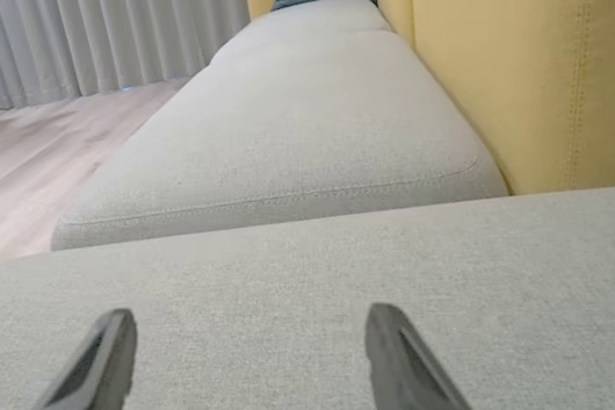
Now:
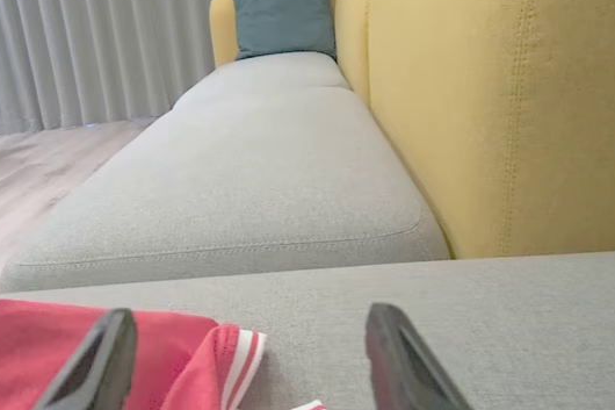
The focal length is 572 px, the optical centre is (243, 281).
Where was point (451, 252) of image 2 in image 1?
[510, 189]
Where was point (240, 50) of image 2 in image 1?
[276, 0]
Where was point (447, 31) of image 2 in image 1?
out of view
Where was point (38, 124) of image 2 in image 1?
[76, 91]
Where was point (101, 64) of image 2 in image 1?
[135, 25]
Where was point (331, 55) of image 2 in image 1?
out of view
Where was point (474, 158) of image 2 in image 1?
[535, 89]
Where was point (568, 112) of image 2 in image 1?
out of view
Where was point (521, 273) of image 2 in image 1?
[593, 204]
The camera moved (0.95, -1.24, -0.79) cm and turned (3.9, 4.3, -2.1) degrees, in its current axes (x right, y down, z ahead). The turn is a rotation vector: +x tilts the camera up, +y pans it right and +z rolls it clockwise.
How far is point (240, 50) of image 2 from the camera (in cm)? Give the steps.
Match in image 1: (276, 0)
Lens distortion: small
Without the rotation = (276, 0) rotated by (-3.9, -4.3, 2.1) degrees = (242, 48)
Disparity in x = 242 - 240 = 2 px, too small to triangulate
Estimated depth: about 265.9 cm
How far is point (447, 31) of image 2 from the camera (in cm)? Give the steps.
Match in image 1: out of view, so can't triangulate
Estimated depth: about 66.3 cm
